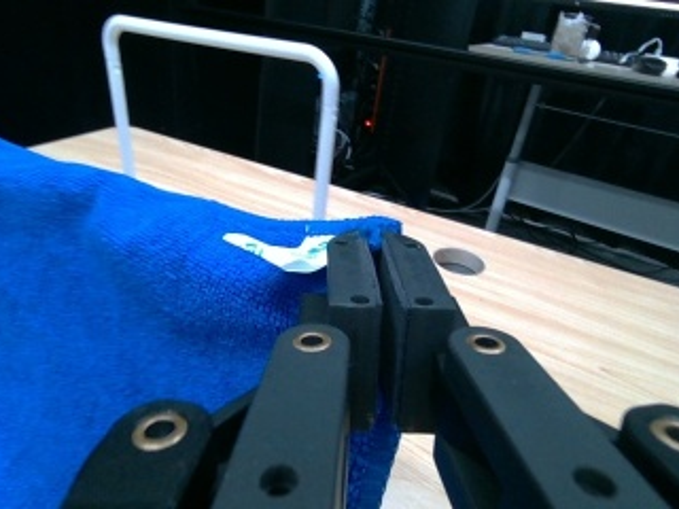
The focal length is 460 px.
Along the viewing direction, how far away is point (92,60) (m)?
The camera is 1.33 metres from point (92,60).
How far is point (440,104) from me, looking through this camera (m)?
I'd say 1.54 metres.
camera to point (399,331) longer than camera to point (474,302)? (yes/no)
No.
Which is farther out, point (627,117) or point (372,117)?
My answer is point (372,117).
